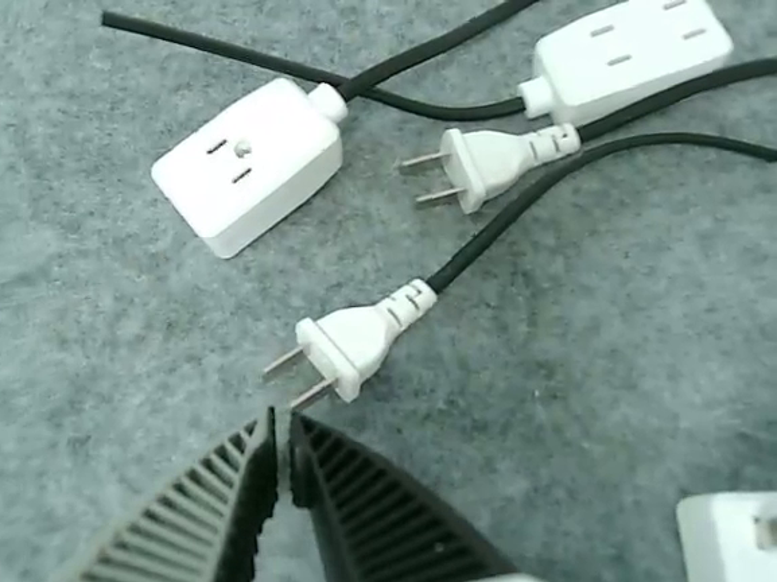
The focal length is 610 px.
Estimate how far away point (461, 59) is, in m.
0.177
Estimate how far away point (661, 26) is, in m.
0.158
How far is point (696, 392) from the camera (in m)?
0.153
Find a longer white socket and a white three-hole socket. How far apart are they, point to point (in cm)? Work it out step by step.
Longer white socket: pixel (622, 55), depth ~ 15.8 cm
White three-hole socket: pixel (253, 165), depth ~ 15.0 cm
Difference across the image ~ 9.8 cm
Depth difference = 15.8 - 15.0 = 0.8 cm
Straight-line distance = sqrt(difference across the image**2 + depth difference**2) = sqrt(9.8**2 + 0.8**2) = 9.8 cm
